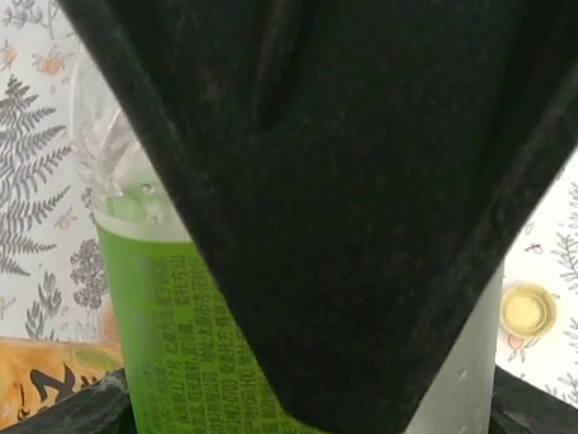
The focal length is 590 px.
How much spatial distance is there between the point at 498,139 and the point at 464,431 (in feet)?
0.131

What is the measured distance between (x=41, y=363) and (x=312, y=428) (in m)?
0.203

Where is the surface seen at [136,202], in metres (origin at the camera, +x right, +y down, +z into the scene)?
(-0.017, -0.001, 0.065)

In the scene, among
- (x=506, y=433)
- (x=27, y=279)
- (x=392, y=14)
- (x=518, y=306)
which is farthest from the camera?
(x=27, y=279)

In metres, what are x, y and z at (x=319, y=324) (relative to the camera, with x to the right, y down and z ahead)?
(0.003, 0.011, 0.061)

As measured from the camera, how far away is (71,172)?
433mm

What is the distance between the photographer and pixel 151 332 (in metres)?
0.069

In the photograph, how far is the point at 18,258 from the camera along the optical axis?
0.428 metres

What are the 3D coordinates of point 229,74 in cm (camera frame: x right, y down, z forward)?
(-0.5, -1.2, 5.2)

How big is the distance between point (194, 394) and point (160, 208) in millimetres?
23

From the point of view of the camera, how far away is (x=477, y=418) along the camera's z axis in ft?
0.241

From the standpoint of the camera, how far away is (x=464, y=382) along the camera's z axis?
68mm

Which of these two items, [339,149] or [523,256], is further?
[523,256]

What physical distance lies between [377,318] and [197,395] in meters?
0.024

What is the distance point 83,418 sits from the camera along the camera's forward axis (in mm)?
84

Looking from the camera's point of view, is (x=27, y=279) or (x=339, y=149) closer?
(x=339, y=149)

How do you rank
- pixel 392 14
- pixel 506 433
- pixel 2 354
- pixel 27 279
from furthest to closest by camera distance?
pixel 27 279 → pixel 2 354 → pixel 506 433 → pixel 392 14

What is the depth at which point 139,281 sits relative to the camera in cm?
6.8

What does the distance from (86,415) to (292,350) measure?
4.0cm

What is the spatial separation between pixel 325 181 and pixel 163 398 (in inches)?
1.43

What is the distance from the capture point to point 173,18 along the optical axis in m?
0.050

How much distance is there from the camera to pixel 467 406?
0.231 ft

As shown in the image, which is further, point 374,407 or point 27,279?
point 27,279
